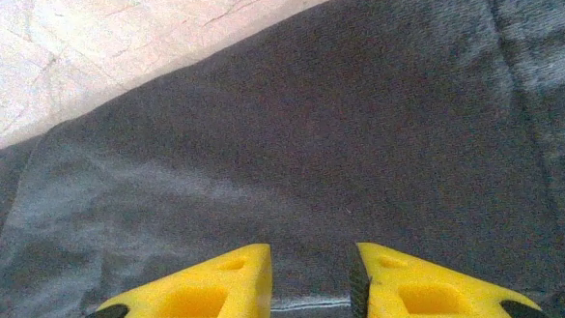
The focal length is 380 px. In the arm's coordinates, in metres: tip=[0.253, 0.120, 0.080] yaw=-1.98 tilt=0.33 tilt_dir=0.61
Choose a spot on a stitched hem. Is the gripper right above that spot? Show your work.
Stitched hem: at (541, 72)
Where the gripper would land: (354, 164)
Offset right in the image ≈ 0.060 m
Offset up in the image ≈ 0.039 m
Image right, in the arm's axes = (cos(yaw), sin(yaw)) = (cos(-1.98), sin(-1.98)) = (-0.398, -0.917)
Image up, in the arm's axes = (-sin(yaw), cos(yaw)) = (0.917, -0.398)
Move = offset right × image right + offset up × image up = 0.060 × (-0.398, -0.917) + 0.039 × (0.917, -0.398) = (0.012, -0.071) m
Target = tip + move = (0.253, 0.120) + (0.012, -0.071) = (0.265, 0.049) m
Length of the move = √(0.012² + (-0.071)²) = 0.072 m
Lined up (within 0.02 m)? 0.072 ≥ 0.02, so no
